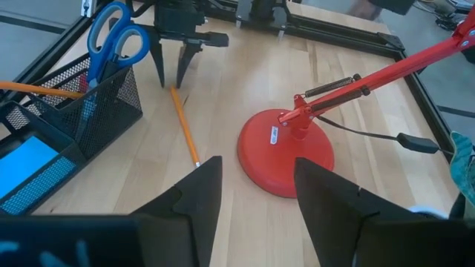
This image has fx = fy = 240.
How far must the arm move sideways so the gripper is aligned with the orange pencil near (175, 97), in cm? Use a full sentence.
Measured left/right from the fingertips, the orange pencil near (175, 97) sits 11.5 cm left.
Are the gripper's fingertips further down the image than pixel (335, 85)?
Yes.
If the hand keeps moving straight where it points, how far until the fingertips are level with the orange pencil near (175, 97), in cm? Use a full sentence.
Only counting the approach direction, the orange pencil near (175, 97) is forward of the fingertip plane by 30.7 cm.
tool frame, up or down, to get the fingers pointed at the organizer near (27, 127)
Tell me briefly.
You'd move down.
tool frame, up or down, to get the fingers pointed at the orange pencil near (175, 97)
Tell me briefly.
The gripper should go down.
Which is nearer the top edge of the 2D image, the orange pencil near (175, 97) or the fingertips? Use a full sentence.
The orange pencil near (175, 97) is nearer the top of the 2D image than the fingertips.
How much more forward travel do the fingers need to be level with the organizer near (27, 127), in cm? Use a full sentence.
The fingertips would draw level with the organizer near (27, 127) after a forward move of 21.0 cm.
